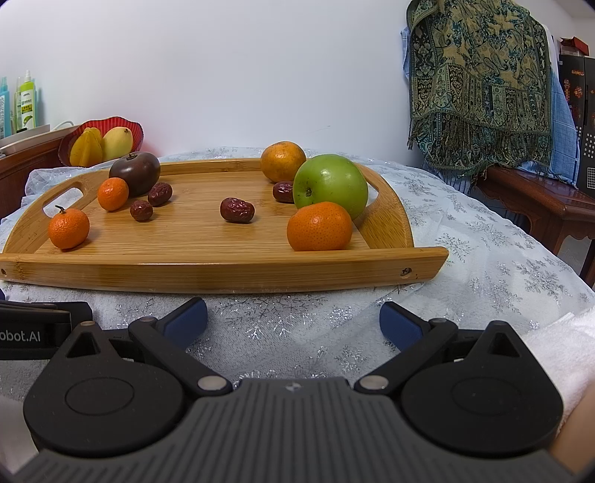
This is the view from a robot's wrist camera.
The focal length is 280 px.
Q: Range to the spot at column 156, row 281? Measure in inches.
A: 5.9 inches
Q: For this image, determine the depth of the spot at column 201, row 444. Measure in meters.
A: 0.038 meters
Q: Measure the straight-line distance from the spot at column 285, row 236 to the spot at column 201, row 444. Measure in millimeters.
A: 177 millimeters
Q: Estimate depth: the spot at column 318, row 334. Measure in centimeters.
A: 14.0 centimeters
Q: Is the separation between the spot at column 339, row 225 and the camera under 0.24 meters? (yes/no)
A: Yes
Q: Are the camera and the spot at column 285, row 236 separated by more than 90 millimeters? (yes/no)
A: Yes
